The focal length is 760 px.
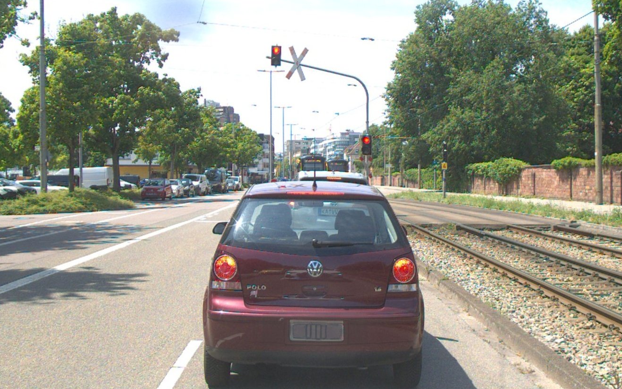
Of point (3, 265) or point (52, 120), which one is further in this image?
point (52, 120)

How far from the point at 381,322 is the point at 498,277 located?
24.6 feet

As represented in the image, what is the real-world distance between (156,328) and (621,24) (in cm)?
2415

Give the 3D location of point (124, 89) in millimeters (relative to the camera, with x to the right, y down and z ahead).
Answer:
(-12438, -6683, 50879)

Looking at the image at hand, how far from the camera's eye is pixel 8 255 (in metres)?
15.3

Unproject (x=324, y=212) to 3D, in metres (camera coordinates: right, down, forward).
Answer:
(0.09, 0.11, 5.19)

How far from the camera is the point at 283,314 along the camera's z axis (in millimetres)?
5212

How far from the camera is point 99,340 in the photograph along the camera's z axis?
7.15m

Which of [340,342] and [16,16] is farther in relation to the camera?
[16,16]

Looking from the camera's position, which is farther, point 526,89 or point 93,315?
point 526,89

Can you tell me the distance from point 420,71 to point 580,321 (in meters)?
65.8

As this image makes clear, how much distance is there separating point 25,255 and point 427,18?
6204 cm

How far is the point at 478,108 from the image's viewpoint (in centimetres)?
6991

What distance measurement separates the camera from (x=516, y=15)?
233ft

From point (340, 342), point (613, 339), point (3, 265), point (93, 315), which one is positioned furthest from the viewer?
point (3, 265)

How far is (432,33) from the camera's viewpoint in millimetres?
75301

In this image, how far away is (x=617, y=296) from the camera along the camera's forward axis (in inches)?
406

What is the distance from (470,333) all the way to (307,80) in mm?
23007

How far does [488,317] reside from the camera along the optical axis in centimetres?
843

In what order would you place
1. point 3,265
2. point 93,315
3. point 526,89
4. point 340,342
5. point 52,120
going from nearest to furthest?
point 340,342, point 93,315, point 3,265, point 52,120, point 526,89

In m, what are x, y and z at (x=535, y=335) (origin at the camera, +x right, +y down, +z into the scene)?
(2.09, 1.25, 7.13)

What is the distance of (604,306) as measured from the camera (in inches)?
381

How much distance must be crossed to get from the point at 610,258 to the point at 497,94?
53611 millimetres
